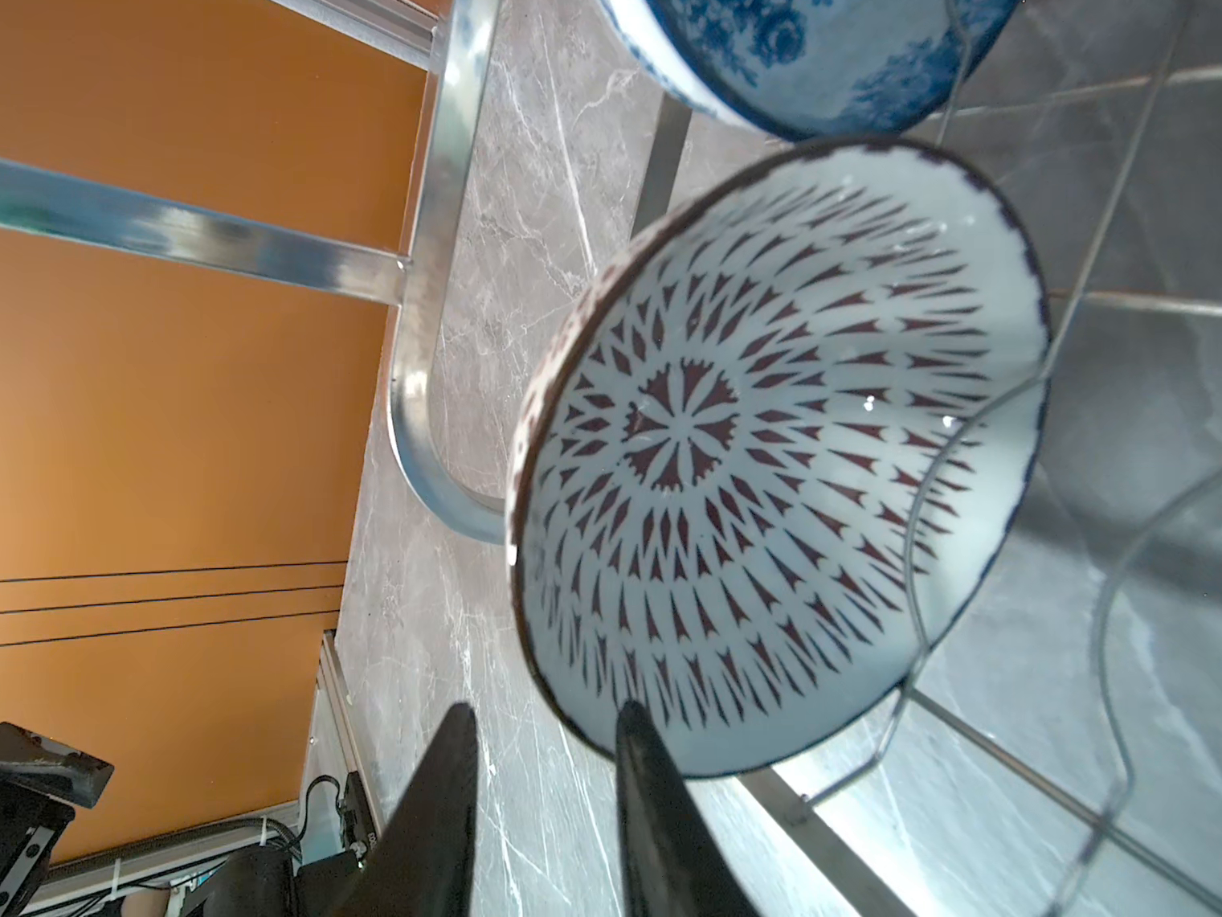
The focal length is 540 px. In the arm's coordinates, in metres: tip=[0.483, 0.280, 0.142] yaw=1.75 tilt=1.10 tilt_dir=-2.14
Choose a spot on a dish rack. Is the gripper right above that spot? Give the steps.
Dish rack: at (169, 231)
Spot straight below the gripper: (602, 719)
Offset right in the picture: about -0.048 m
Offset up in the picture: about 0.090 m
Picture right, in the arm's axes = (cos(yaw), sin(yaw)) = (cos(1.75), sin(1.75)) = (-0.178, 0.984)
Picture up, in the arm's axes = (-sin(yaw), cos(yaw)) = (-0.984, -0.178)
Move = offset right * picture right + offset up * picture up = -0.048 * (-0.178, 0.984) + 0.090 * (-0.984, -0.178) = (-0.080, -0.063) m
Target = tip + move = (0.483, 0.280) + (-0.080, -0.063) = (0.403, 0.217) m
Length of the move = sqrt((-0.080)^2 + (-0.063)^2) = 0.102 m
Lined up (within 0.02 m)? 0.102 >= 0.02, so no
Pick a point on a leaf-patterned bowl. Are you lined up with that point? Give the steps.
Leaf-patterned bowl: at (769, 362)
Spot straight below the gripper: (602, 719)
Offset right in the picture: about 0.008 m
Offset up in the picture: about 0.072 m
Picture right, in the arm's axes = (cos(yaw), sin(yaw)) = (cos(1.75), sin(1.75)) = (-0.178, 0.984)
Picture up, in the arm's axes = (-sin(yaw), cos(yaw)) = (-0.984, -0.178)
Move = offset right * picture right + offset up * picture up = 0.008 * (-0.178, 0.984) + 0.072 * (-0.984, -0.178) = (-0.072, -0.005) m
Target = tip + move = (0.483, 0.280) + (-0.072, -0.005) = (0.411, 0.275) m
Length of the move = sqrt((-0.072)^2 + (-0.005)^2) = 0.072 m
Lined up (within 0.02 m)? 0.072 >= 0.02, so no
